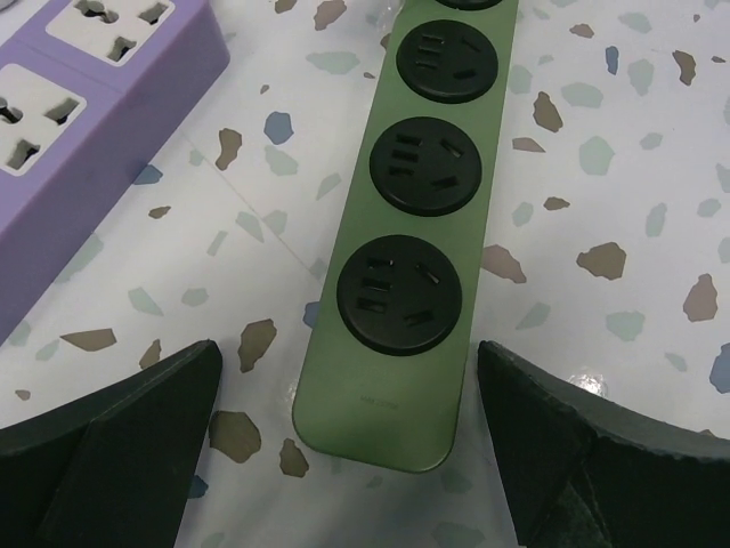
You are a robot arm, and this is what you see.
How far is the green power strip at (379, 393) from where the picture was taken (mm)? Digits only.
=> 123
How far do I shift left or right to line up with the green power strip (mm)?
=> right by 10
